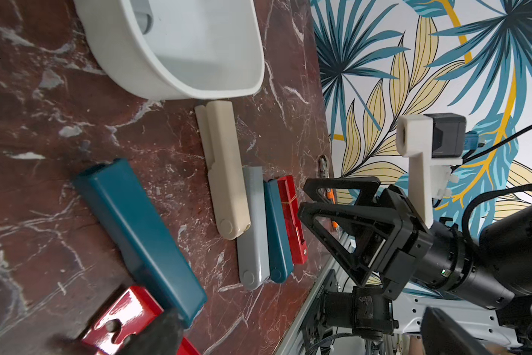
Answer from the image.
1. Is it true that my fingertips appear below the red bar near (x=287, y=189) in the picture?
yes
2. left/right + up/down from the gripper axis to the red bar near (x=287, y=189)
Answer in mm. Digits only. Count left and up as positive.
[20, -115]
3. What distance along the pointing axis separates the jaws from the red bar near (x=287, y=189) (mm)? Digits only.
296
